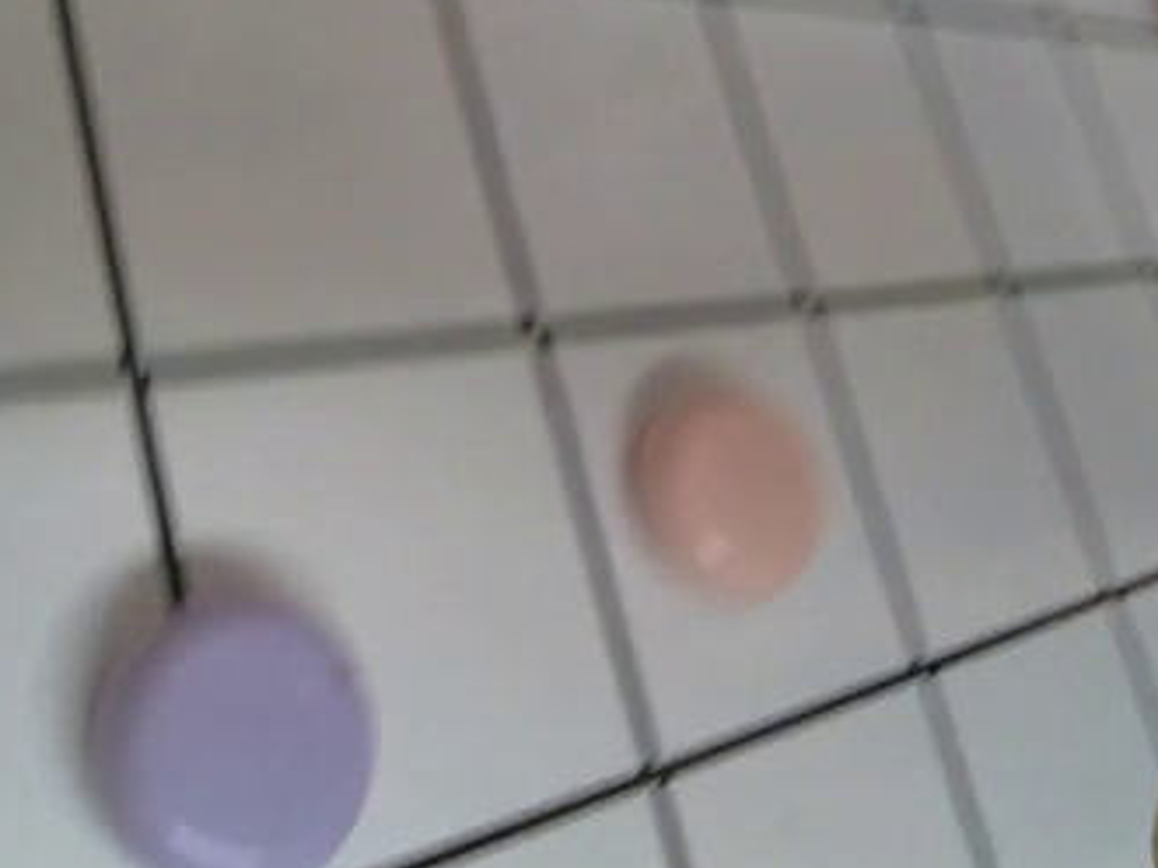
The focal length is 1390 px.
Q: So how far away from us is the round pink case in this picture?
A: I'd estimate 31.4 cm.
Q: How wide is the round pink case where the fingers would close on it?
A: Best guess: 5.0 cm.
